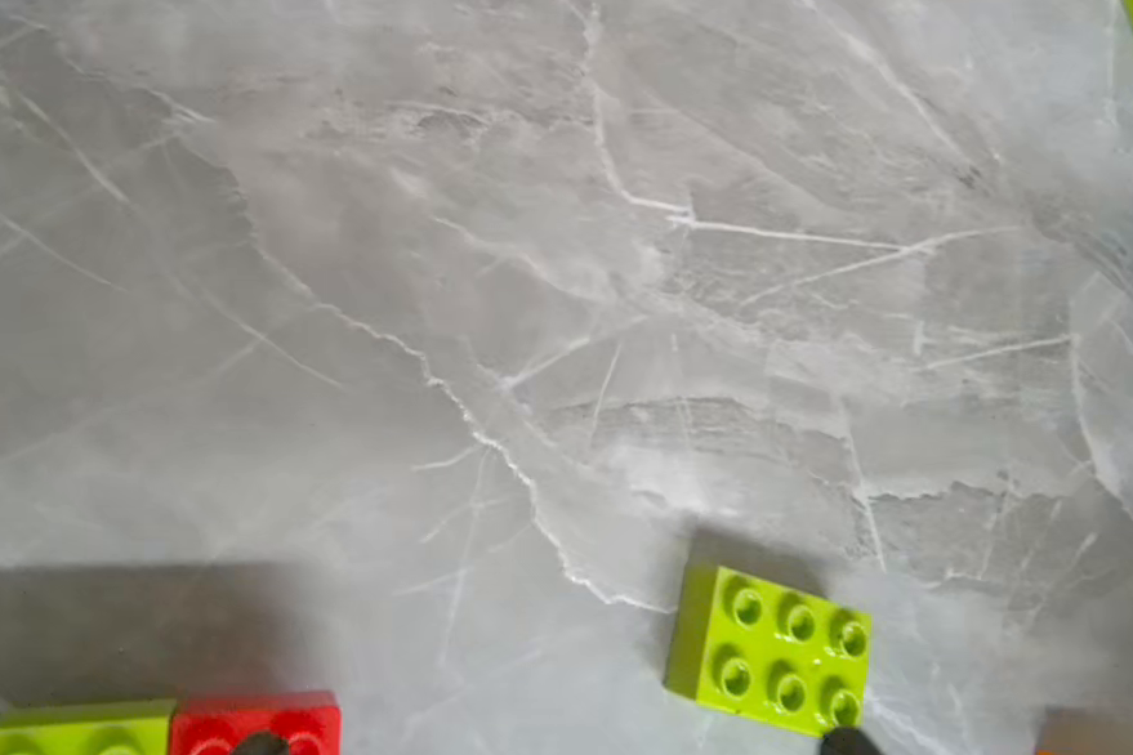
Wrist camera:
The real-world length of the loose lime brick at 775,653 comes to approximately 5 cm.
